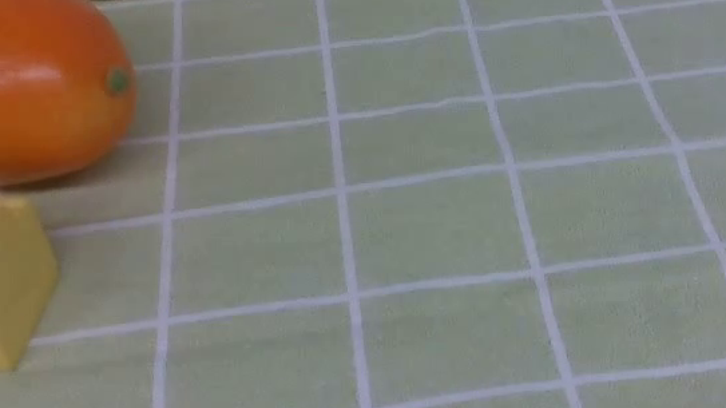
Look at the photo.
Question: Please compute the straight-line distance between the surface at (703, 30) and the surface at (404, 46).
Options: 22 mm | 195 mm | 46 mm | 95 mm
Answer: 95 mm

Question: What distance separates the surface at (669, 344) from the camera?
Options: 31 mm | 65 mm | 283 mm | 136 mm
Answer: 283 mm

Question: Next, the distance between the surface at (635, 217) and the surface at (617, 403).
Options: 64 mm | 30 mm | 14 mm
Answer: 64 mm

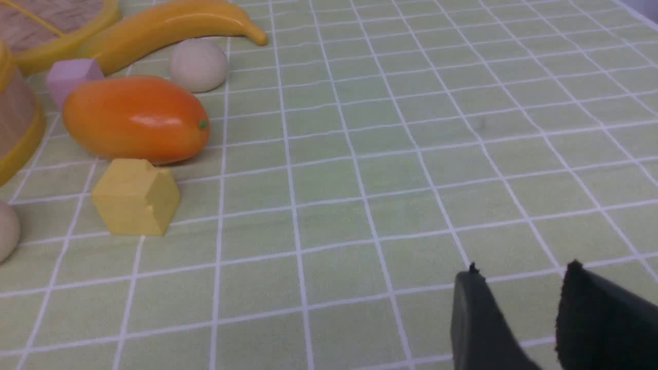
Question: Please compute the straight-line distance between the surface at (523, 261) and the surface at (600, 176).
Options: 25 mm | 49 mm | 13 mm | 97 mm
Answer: 97 mm

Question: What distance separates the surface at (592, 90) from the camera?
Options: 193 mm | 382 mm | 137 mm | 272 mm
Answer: 382 mm

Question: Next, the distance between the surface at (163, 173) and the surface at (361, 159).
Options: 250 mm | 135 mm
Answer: 135 mm

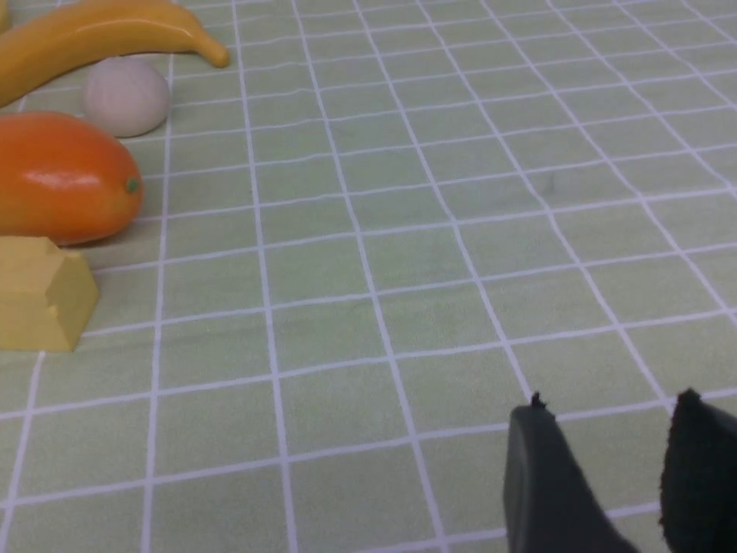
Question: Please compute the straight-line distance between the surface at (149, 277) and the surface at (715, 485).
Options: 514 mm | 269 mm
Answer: 269 mm

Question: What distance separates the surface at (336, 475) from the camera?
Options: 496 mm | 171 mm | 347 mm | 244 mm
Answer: 244 mm

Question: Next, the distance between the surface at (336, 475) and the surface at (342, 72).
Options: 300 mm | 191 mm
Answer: 300 mm

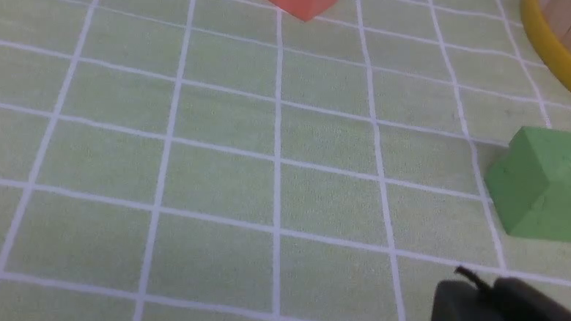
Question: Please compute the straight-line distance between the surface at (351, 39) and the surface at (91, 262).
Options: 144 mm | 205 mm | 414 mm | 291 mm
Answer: 205 mm

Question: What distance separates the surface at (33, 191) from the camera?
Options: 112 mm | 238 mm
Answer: 238 mm

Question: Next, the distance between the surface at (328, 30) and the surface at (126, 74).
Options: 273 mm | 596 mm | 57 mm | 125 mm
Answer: 125 mm

